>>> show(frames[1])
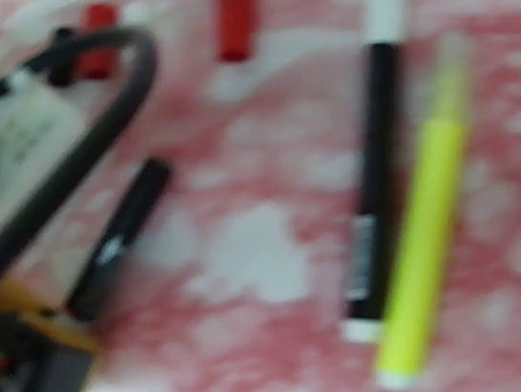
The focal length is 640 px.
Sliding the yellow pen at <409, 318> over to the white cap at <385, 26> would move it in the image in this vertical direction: up.
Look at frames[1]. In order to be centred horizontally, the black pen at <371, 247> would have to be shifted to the left.
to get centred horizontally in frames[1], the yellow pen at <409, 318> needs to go left.
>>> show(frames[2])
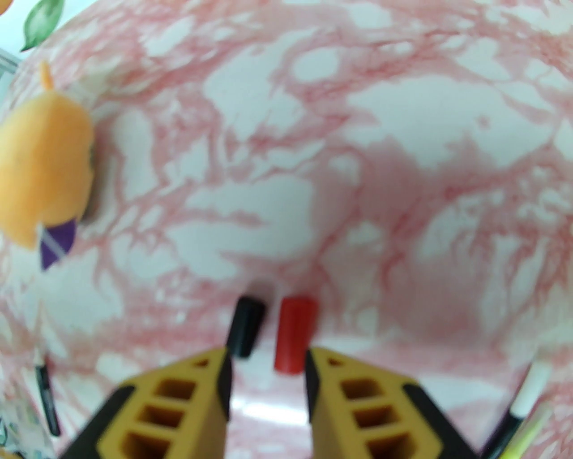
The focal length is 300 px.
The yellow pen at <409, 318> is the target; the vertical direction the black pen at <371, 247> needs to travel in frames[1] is down.
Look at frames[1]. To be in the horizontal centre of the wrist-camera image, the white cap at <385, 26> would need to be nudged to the left.
